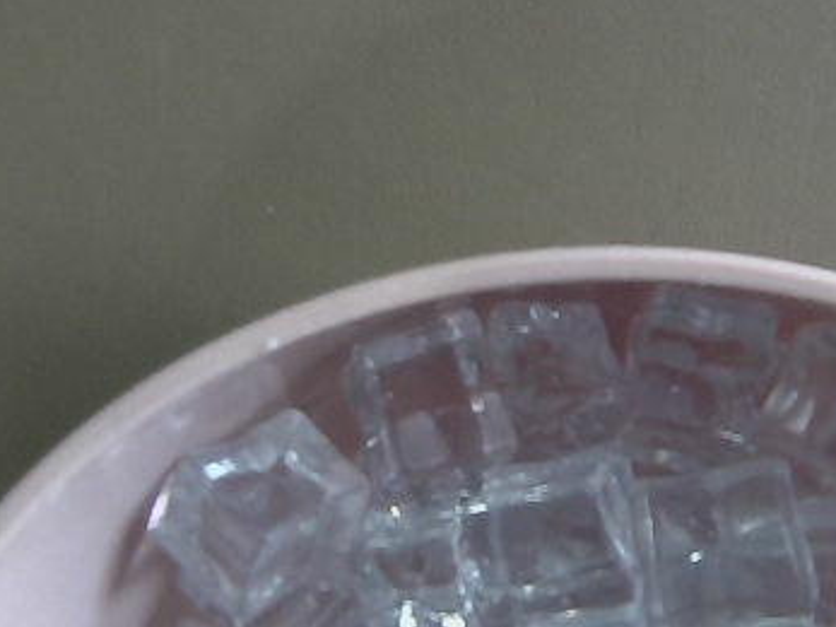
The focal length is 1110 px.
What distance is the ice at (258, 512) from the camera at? Looks like 17.3 centimetres.
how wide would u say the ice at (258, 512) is My estimate is 3.0 centimetres.
